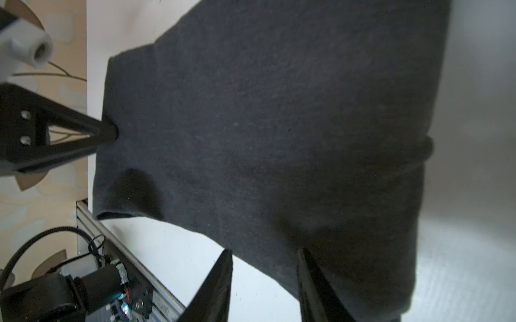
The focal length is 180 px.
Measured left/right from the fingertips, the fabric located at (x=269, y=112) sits 6 millimetres to the right.
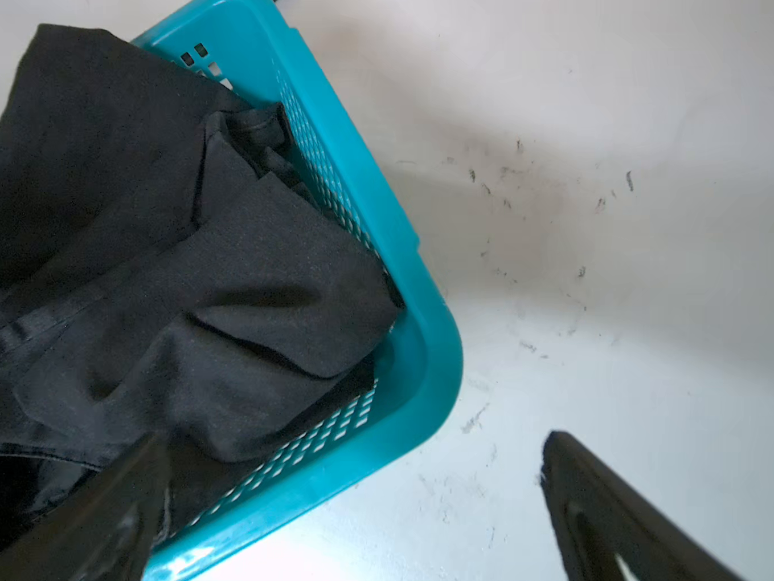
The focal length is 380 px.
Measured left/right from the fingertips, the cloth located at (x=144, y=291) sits 111 millimetres to the left.
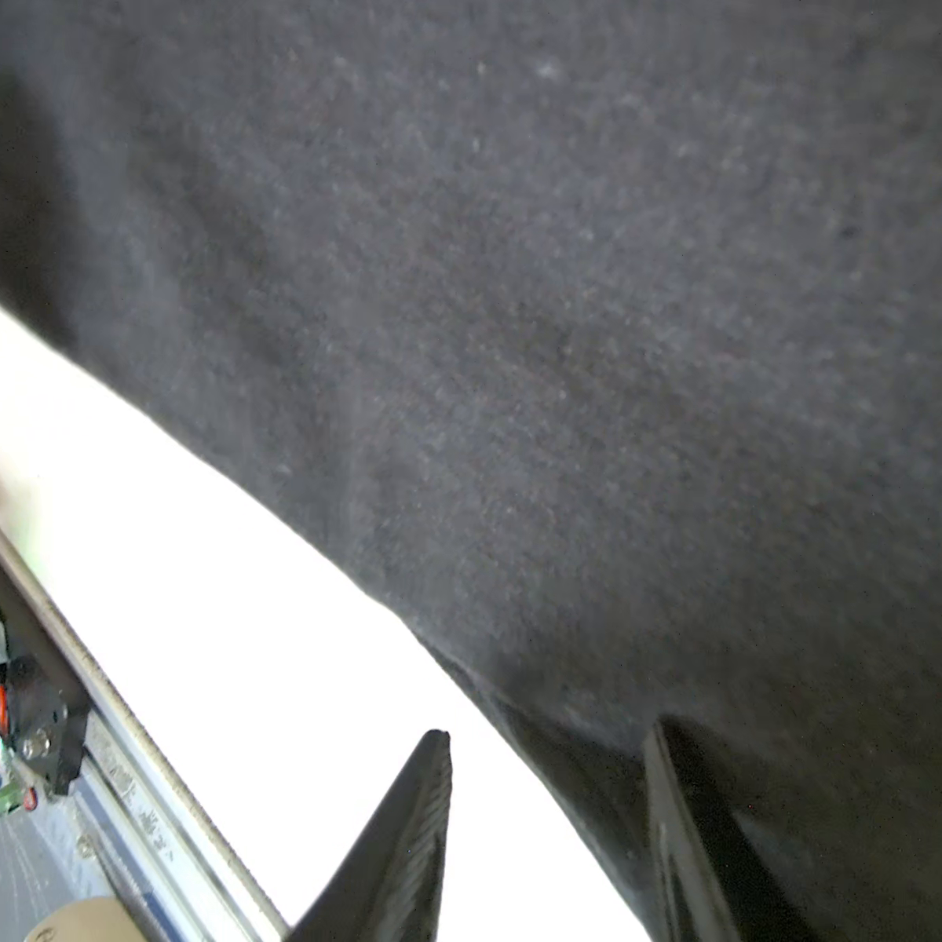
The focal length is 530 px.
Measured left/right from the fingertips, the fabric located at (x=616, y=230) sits 11 millimetres to the right.
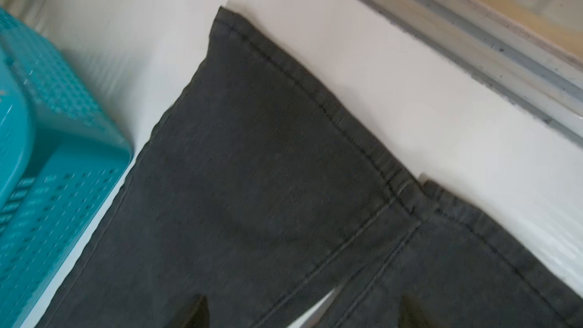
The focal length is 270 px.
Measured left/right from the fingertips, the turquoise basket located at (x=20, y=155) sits 162 millimetres to the left.
